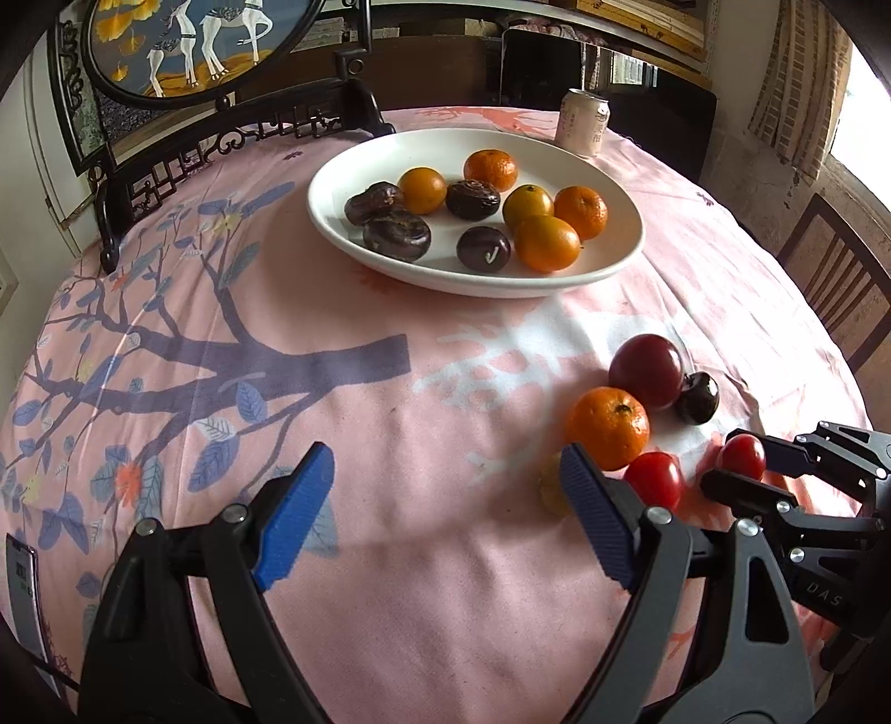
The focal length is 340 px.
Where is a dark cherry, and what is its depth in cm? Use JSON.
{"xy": [484, 250], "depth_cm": 18.3}
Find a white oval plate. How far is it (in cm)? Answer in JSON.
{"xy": [378, 159], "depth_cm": 27.7}
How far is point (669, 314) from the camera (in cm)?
20.1
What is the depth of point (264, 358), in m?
0.167
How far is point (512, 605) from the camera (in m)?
0.104
